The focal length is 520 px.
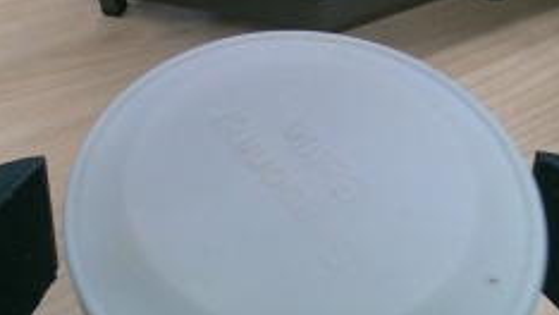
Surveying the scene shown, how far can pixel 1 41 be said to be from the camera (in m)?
0.316

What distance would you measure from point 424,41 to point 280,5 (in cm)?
7.6

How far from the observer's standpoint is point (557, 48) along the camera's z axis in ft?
0.872

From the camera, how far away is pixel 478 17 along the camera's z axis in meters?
0.282

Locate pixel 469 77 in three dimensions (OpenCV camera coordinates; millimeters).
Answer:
(88, -37, 250)

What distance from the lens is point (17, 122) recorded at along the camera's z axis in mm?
270

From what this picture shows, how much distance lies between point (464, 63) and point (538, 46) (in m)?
0.041

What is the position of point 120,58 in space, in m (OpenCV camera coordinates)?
(-0.095, -0.059, 0.301)

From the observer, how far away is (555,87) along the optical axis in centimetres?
24.6

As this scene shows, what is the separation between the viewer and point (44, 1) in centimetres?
34.5

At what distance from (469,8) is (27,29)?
269mm

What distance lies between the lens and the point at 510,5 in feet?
0.950

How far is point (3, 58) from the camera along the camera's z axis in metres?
0.305
